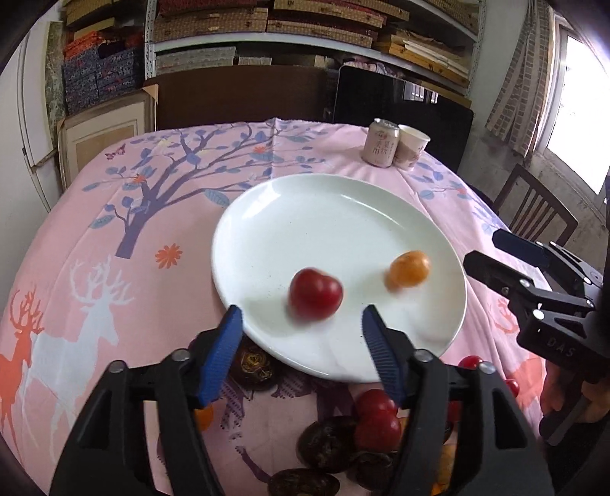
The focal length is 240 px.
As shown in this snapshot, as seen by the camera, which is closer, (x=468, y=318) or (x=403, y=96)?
(x=468, y=318)

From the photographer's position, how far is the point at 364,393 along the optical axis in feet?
0.481

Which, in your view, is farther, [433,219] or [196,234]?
[433,219]

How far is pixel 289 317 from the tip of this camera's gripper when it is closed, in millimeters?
59

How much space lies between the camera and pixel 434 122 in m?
1.071

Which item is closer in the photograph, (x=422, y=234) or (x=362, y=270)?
(x=362, y=270)

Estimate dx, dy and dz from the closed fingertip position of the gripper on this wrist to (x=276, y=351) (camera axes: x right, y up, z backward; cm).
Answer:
(-1.6, -2.8, -0.6)

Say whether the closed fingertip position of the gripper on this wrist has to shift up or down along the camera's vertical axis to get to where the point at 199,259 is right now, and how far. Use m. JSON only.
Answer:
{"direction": "up", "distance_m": 0.027}

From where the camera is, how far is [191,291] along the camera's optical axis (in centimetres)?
19.8

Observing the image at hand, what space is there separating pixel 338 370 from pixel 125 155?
21.80 inches

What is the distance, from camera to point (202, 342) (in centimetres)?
8.2

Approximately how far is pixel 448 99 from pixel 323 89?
775 millimetres

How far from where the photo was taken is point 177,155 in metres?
0.377

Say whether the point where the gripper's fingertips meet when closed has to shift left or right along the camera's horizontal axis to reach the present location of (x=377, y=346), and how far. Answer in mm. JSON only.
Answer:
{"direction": "right", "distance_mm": 33}

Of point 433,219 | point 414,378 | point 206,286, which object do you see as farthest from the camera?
point 433,219

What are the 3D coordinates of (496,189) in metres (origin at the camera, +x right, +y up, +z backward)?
(1.279, 0.405, -1.107)

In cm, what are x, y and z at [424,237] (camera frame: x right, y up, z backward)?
(15.3, 1.7, -26.3)

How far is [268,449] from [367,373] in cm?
8.9

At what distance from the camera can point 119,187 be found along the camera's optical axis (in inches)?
11.61

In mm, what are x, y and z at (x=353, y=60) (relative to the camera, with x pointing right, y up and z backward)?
(279, 1033, -933)

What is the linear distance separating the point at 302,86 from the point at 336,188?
37.52 inches

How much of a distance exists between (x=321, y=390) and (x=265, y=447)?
0.202 feet

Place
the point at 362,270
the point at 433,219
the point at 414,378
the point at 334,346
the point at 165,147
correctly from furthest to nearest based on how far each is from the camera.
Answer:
the point at 165,147 > the point at 433,219 > the point at 362,270 > the point at 334,346 > the point at 414,378

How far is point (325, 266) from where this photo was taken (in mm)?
231

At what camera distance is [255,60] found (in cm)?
84.4

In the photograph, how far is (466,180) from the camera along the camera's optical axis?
1317mm

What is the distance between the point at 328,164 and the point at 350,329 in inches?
12.32
